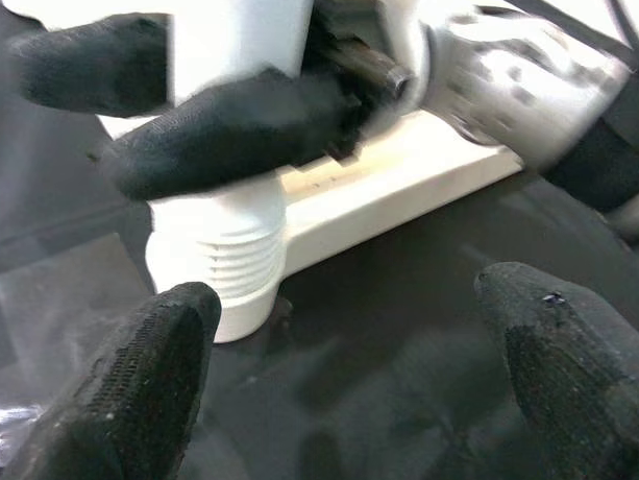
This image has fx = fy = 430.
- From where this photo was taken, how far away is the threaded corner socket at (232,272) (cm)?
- The threaded corner socket at (232,272) lies at roughly 16.9 cm from the camera.
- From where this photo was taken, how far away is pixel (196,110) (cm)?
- Pixel (196,110) lies at roughly 9.3 cm from the camera.
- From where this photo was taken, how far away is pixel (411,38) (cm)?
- Pixel (411,38) lies at roughly 16.2 cm from the camera.
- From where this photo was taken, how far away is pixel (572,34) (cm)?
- Pixel (572,34) lies at roughly 16.1 cm from the camera.
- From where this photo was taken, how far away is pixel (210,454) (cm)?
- Pixel (210,454) lies at roughly 17.9 cm from the camera.
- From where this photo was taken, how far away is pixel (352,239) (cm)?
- Pixel (352,239) lies at roughly 25.6 cm from the camera.
